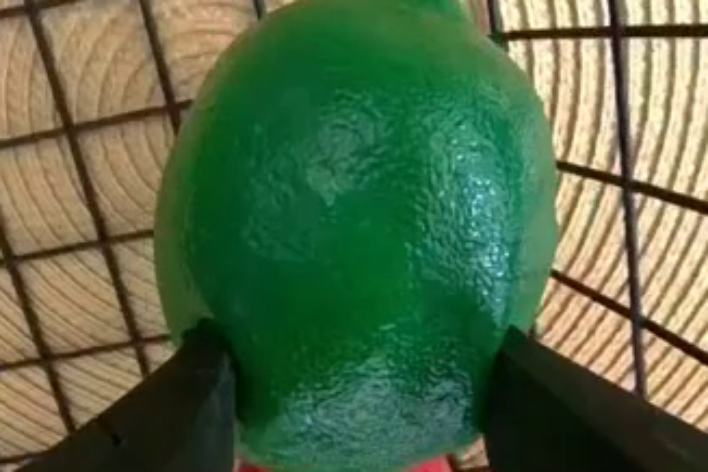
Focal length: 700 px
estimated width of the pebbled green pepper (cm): 6.2
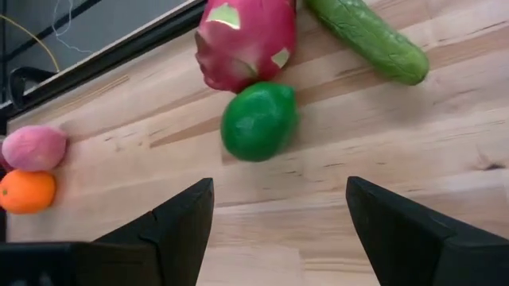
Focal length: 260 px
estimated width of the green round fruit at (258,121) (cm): 7.0
